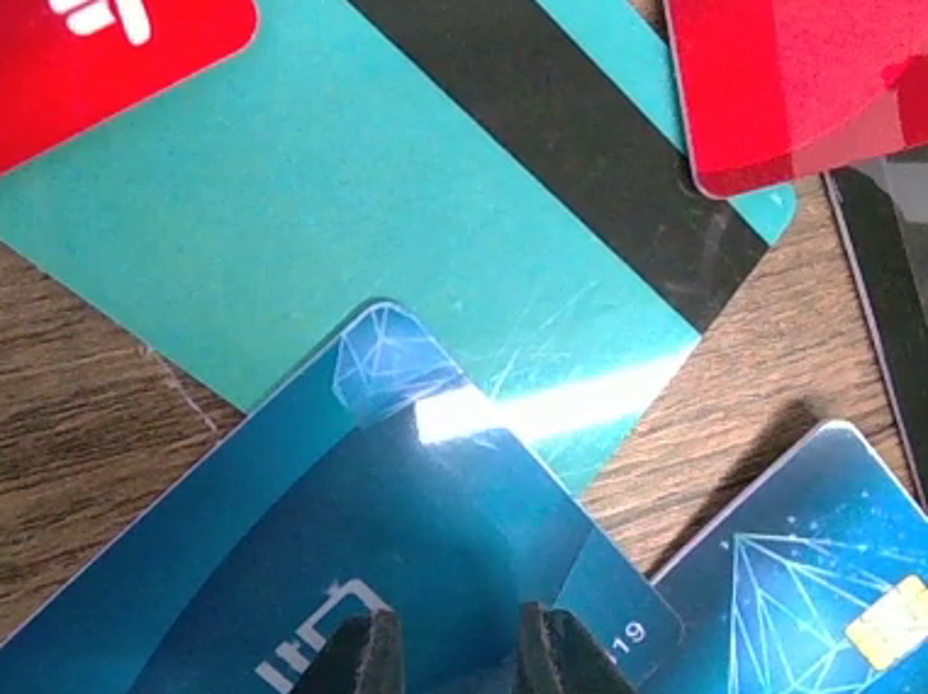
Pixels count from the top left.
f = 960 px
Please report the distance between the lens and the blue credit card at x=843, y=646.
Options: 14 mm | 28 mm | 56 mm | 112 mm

112 mm

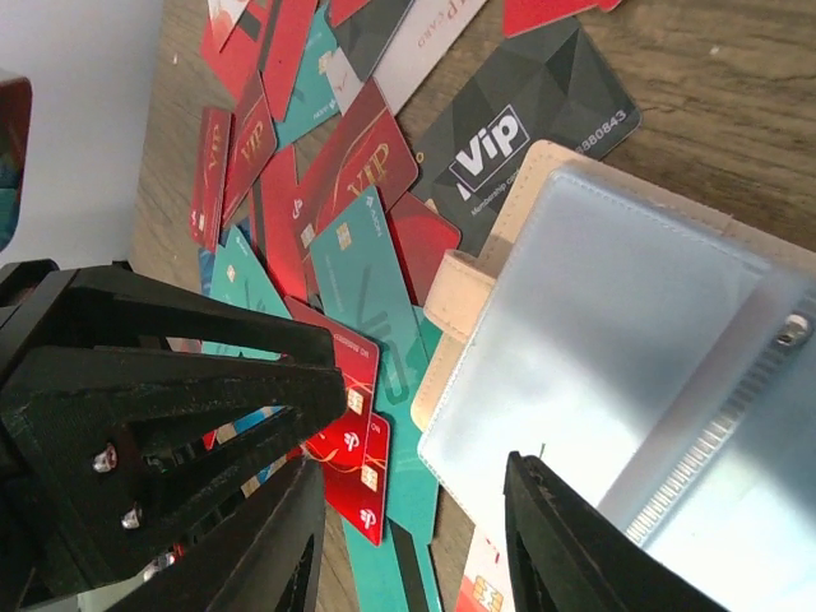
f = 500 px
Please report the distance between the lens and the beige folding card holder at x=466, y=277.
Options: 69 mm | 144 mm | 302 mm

144 mm

